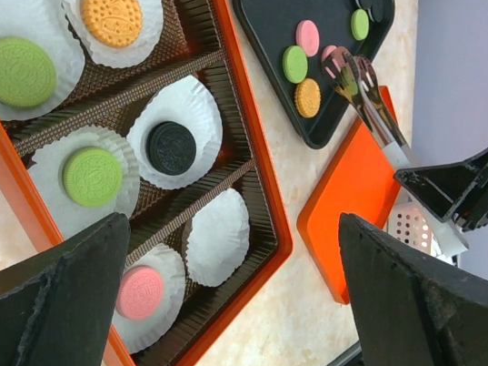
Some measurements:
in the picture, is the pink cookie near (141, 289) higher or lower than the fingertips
lower
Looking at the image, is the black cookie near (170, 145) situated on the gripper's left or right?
left
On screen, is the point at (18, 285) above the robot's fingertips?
no
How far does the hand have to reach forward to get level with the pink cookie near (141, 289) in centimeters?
5.4 cm
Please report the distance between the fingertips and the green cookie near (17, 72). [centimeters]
18.5 cm
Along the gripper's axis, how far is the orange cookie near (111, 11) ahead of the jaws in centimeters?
19.4 cm
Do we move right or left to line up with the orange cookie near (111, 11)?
left
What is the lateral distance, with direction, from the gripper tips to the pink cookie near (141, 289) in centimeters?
left by 7.6 cm
